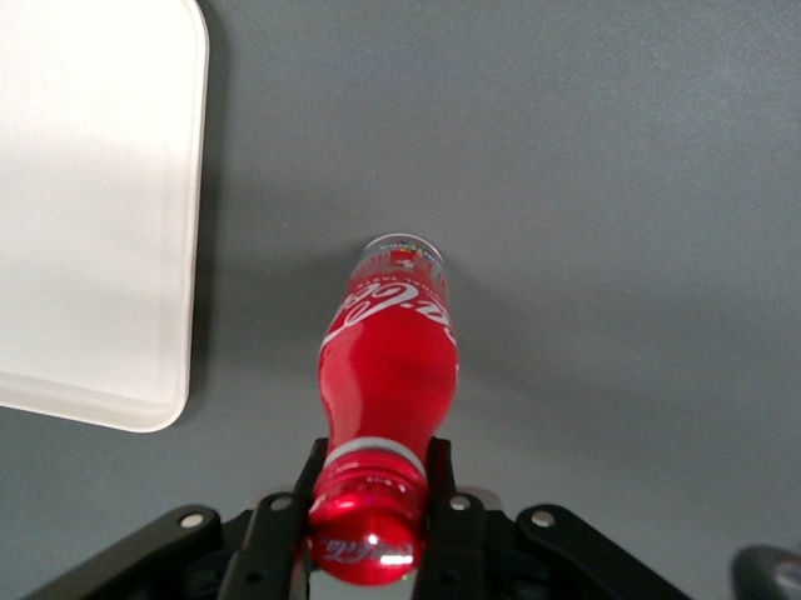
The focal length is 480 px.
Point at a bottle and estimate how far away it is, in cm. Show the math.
Location: (388, 353)
Edges: (323, 405), (446, 413)
Apparent size = √((446 − 323)² + (413 − 405)²) = 123 px
Physical size ≈ 3.9 cm
Distance from the camera = focal length × physical size ÷ apparent size = 480 × 3.9 ÷ 123 = 15.2 cm
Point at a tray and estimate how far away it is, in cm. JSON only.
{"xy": [104, 75], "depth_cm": 24.3}
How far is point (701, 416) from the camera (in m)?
0.306
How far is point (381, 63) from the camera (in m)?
0.239
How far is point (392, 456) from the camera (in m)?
0.119
